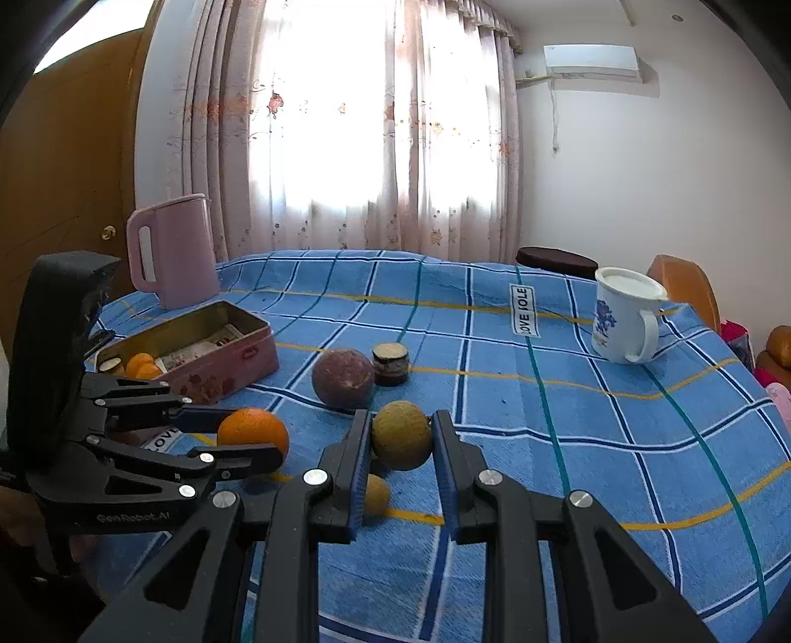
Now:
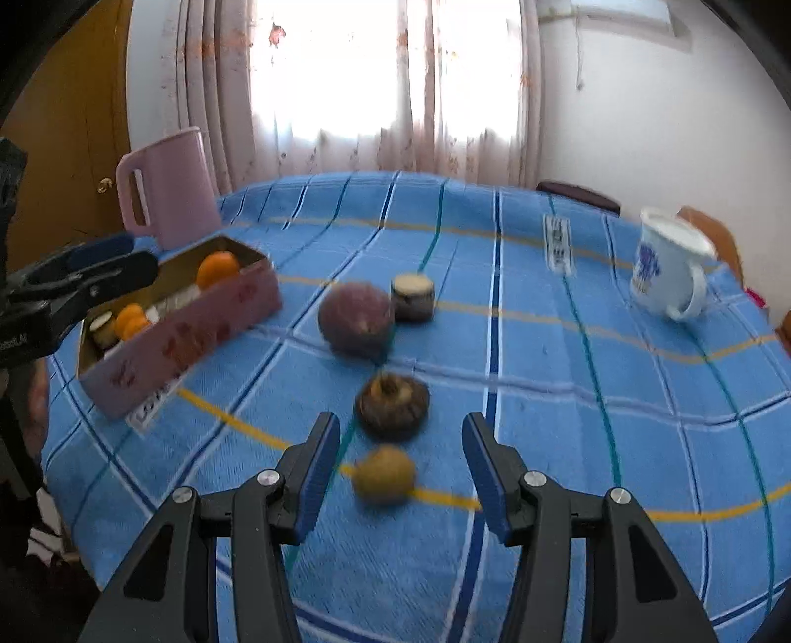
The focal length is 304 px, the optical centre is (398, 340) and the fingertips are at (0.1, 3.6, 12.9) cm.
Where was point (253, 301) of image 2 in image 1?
[255, 362]
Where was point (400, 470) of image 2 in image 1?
[376, 494]
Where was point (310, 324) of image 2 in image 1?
[303, 384]
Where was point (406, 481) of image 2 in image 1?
[381, 502]
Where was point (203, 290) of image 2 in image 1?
[210, 348]
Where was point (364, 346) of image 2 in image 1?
[348, 403]
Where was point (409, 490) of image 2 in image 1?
[384, 509]
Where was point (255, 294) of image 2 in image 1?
[257, 355]
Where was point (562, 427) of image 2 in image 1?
[515, 461]
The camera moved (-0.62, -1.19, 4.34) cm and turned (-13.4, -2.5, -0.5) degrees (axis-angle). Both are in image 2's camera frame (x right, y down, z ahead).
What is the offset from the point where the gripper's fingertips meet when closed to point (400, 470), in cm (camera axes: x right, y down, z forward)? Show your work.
Same point in image 1: (376, 494)
Lens distortion: too large to triangulate
Estimated depth ≈ 12.3 cm
Right of the camera ≈ 0.1 cm
Down from the camera ≈ 5.6 cm
Offset = (right, down, depth) - fingertips = (0.1, 5.6, 12.3) - (0.1, 3.6, 12.9) = (0.0, 2.0, -0.6) cm
Between the fingers? maybe
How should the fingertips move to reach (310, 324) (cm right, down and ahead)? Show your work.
Same point in image 1: (303, 384)
Lens distortion: too large to triangulate
Estimated depth ≈ 23.2 cm
Right of the camera ≈ -7.0 cm
Down from the camera ≈ -1.2 cm
Offset = (right, down, depth) - fingertips = (-7.0, -1.2, 23.2) - (0.1, 3.6, 12.9) = (-7.1, -4.8, 10.3) cm
Between the fingers? no
